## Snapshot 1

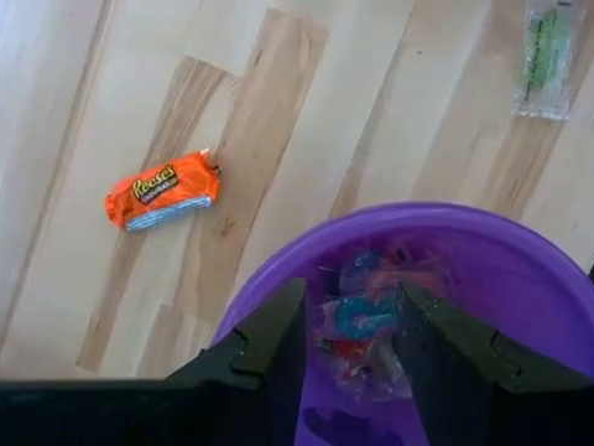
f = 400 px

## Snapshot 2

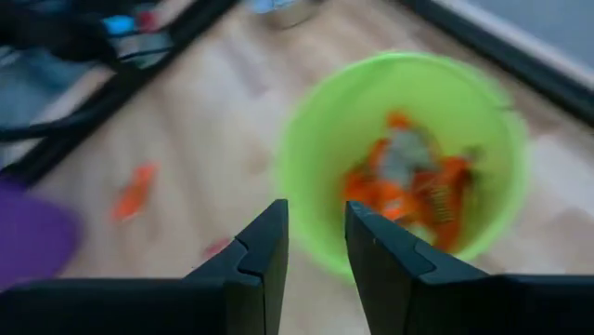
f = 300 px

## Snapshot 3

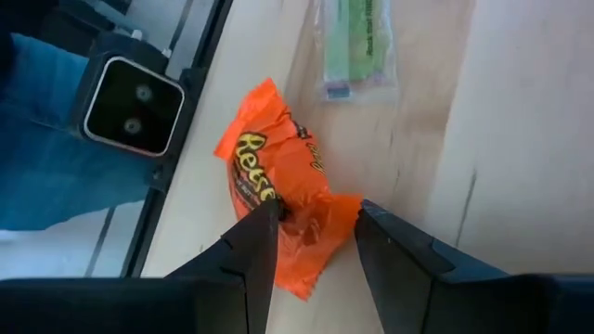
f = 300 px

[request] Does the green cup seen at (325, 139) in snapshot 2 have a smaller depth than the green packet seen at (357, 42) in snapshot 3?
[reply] nope
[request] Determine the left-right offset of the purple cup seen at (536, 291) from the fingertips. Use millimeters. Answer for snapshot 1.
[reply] right: 81
